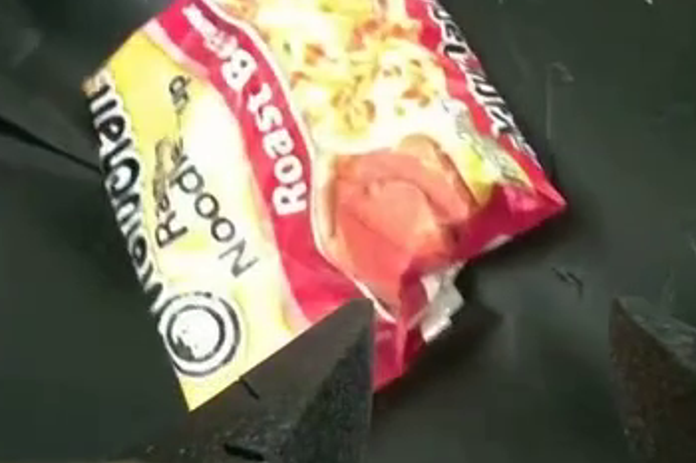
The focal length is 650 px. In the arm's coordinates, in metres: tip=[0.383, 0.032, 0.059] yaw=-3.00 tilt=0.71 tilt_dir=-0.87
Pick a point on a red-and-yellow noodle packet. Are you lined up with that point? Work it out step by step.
Red-and-yellow noodle packet: pixel (319, 163)
Where the gripper would land if it went straight down: (584, 347)
Offset right in the picture ≈ -0.053 m
Offset up in the picture ≈ 0.042 m
Picture right, in the arm's axes = (cos(yaw), sin(yaw)) = (cos(-3.00), sin(-3.00)) = (-0.990, -0.141)
Picture up, in the arm's axes = (-sin(yaw), cos(yaw)) = (0.141, -0.990)
Move = offset right × picture right + offset up × picture up = -0.053 × (-0.990, -0.141) + 0.042 × (0.141, -0.990) = (0.058, -0.034) m
New position = tip + move = (0.383, 0.032) + (0.058, -0.034) = (0.441, -0.002) m
Length of the move = √(0.058² + (-0.034)²) = 0.067 m
Lined up (within 0.02 m)? 0.067 ≥ 0.02, so no
